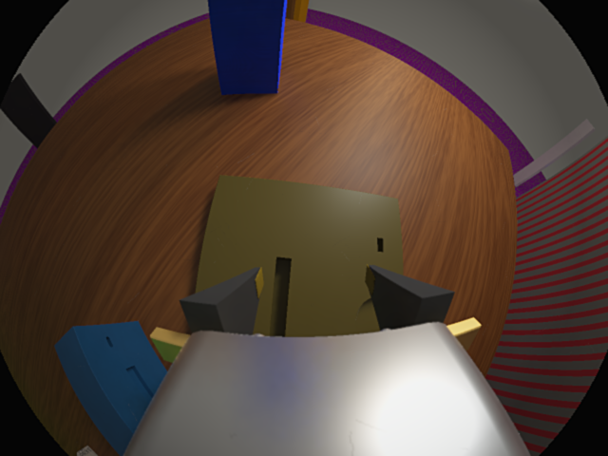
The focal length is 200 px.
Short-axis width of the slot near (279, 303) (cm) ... 1.3
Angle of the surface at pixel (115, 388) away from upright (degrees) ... 0
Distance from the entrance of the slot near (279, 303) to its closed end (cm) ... 1.4
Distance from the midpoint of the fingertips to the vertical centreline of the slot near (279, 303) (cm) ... 2.6
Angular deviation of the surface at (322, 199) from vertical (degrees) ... 90
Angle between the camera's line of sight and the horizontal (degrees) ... 70
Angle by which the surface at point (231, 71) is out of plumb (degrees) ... 0
